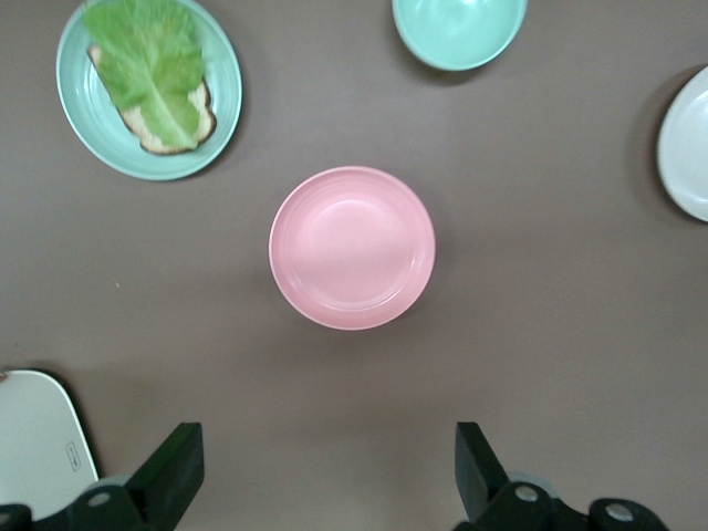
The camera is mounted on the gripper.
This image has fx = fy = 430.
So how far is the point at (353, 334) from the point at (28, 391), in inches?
16.5 in
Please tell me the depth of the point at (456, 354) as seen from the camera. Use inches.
22.4 in
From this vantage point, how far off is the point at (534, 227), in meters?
0.534 m
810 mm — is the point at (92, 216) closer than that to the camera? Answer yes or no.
yes
